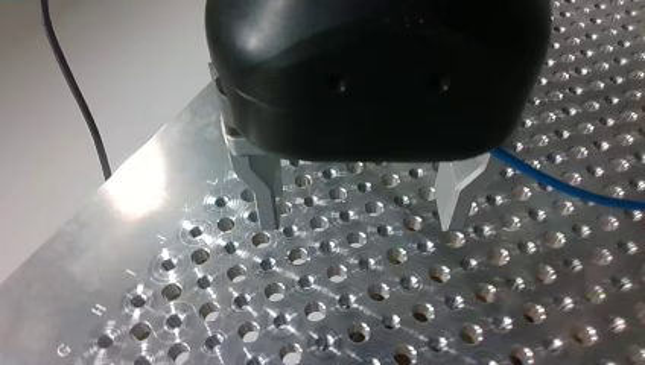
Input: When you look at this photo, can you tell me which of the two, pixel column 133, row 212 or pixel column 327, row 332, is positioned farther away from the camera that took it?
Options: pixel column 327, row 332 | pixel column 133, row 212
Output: pixel column 133, row 212
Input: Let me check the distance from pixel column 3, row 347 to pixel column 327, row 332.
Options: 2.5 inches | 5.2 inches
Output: 5.2 inches
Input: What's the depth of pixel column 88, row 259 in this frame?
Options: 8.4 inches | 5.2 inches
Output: 8.4 inches
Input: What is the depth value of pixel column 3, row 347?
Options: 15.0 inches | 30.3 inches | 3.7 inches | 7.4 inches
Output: 7.4 inches
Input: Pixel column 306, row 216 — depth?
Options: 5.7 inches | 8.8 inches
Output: 8.8 inches
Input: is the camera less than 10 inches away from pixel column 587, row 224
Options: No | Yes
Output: Yes
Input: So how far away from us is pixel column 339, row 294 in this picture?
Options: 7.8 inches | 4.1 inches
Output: 7.8 inches
